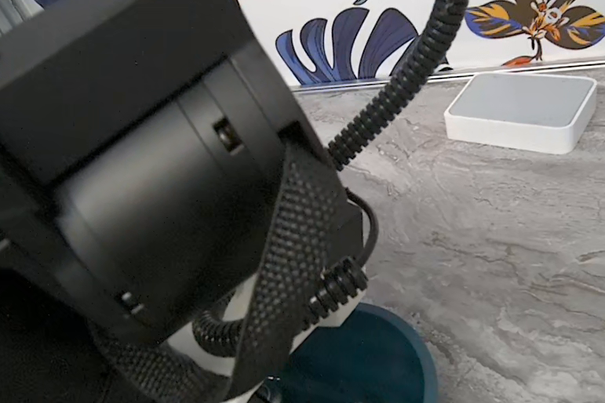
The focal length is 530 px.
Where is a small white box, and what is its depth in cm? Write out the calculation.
Pixel: (514, 109)
Opposite edges: (447, 108), (591, 116)
Apparent size = √((591 - 447)² + (116 - 108)²) = 144 px
Actual size ≈ 11.2 cm
Distance from the camera = focal length × actual size / apparent size = 530 × 11.2 / 144 = 41.2 cm
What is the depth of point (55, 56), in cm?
9.6
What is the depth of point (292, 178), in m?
0.11
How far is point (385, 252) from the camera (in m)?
0.39
